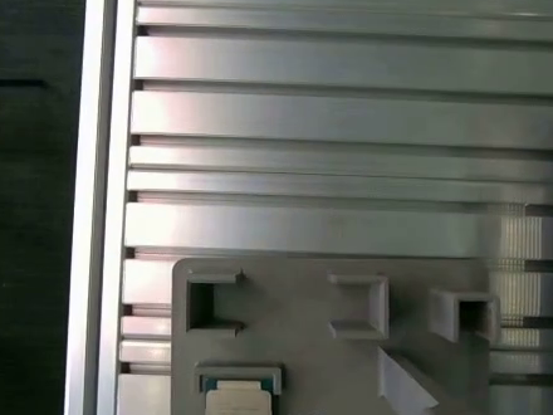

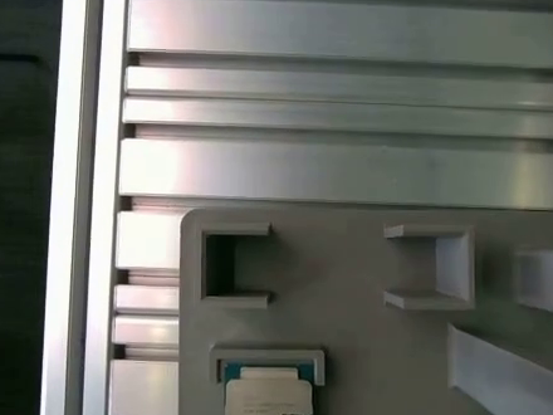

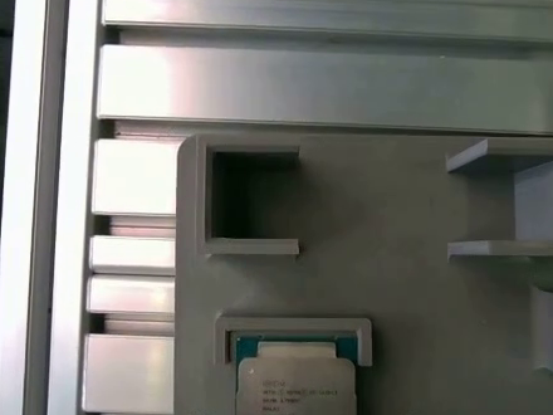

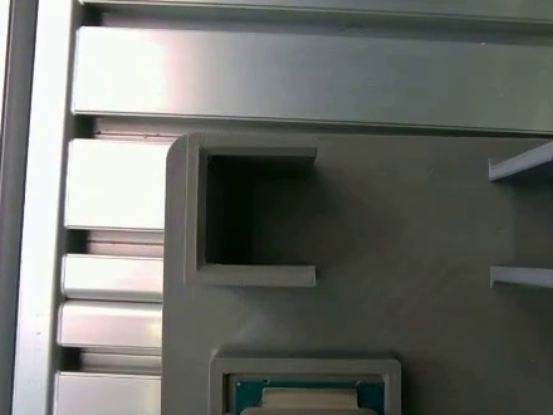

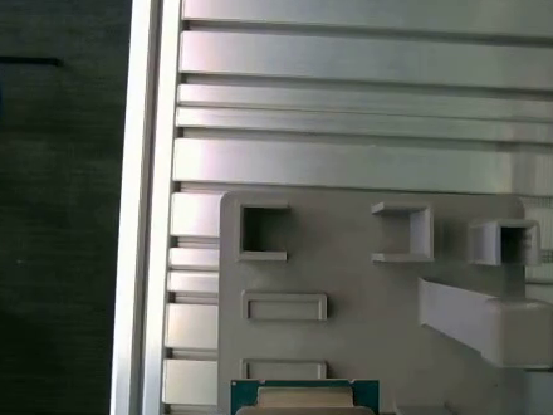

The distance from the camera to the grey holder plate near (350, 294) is fourteen inches.
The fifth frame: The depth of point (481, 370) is fourteen inches.
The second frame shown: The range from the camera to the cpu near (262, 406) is nine inches.
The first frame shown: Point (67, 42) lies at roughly forty-nine inches from the camera.
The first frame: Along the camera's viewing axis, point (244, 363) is thirteen inches out.
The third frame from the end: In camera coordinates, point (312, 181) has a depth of eight inches.
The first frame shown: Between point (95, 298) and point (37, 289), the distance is thirty-eight inches.
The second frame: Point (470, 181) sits eleven inches from the camera.
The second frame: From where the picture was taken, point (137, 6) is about eleven inches away.
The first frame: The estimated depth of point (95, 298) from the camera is fourteen inches.
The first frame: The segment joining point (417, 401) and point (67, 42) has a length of fifty inches.
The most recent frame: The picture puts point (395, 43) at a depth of fourteen inches.
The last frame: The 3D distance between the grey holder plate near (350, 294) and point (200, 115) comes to seven inches.
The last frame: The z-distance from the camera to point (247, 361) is thirteen inches.
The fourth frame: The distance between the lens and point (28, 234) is seven inches.
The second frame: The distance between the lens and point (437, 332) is ten inches.
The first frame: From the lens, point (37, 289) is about forty-seven inches away.
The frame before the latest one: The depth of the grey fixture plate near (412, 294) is six inches.
